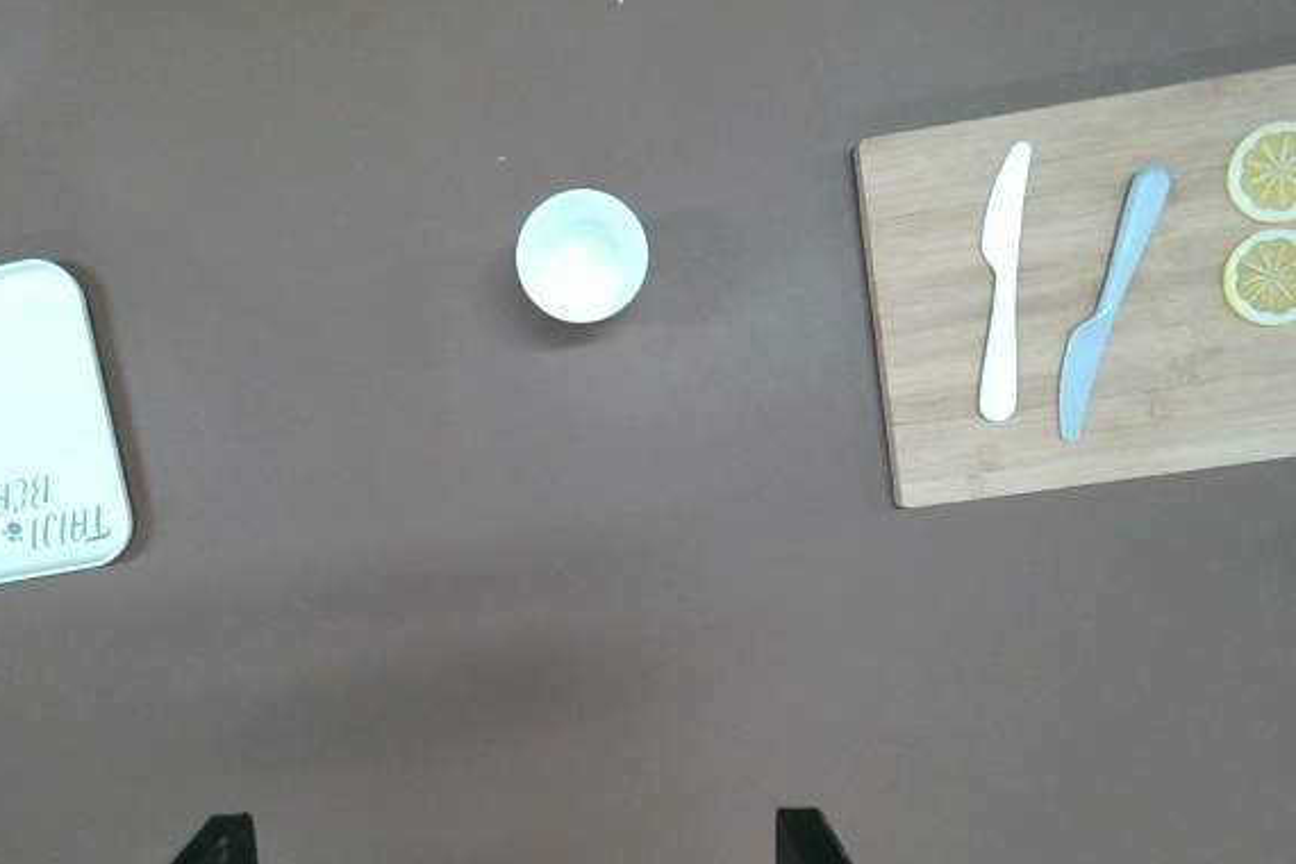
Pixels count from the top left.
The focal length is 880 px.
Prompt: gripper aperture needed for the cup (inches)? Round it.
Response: 3 inches

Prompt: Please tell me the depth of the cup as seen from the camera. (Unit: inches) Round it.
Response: 22 inches

